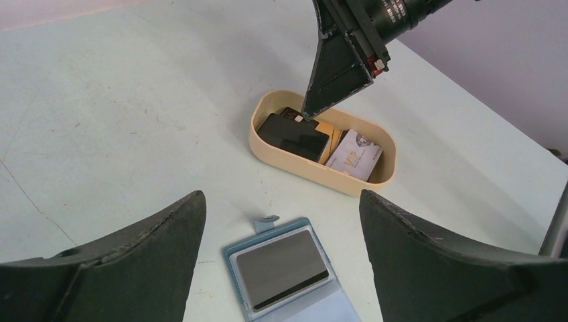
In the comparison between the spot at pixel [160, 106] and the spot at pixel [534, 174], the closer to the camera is the spot at pixel [160, 106].
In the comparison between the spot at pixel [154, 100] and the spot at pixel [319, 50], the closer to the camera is the spot at pixel [319, 50].
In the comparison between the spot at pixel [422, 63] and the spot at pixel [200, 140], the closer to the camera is the spot at pixel [200, 140].
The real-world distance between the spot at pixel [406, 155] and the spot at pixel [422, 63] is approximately 26.1 cm.
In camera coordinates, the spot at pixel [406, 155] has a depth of 43.0 cm.
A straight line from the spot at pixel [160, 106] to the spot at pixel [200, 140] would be 7.5 cm long.
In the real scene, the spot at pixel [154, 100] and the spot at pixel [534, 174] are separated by 60.5 cm, point to point.
